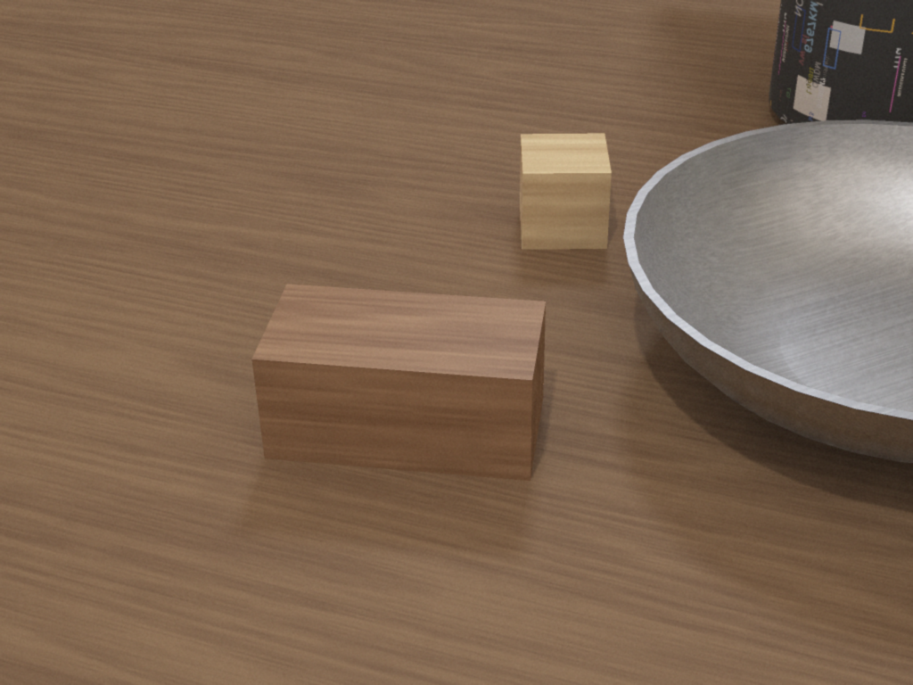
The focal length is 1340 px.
depth reading for the spot at (809,250): 0.459 meters
depth reading for the block @ (564,191): 0.466 meters
depth reading for the spot at (339,394): 0.369 meters
depth reading for the spot at (700,198): 0.449 meters
depth reading for the spot at (109,99): 0.591 meters
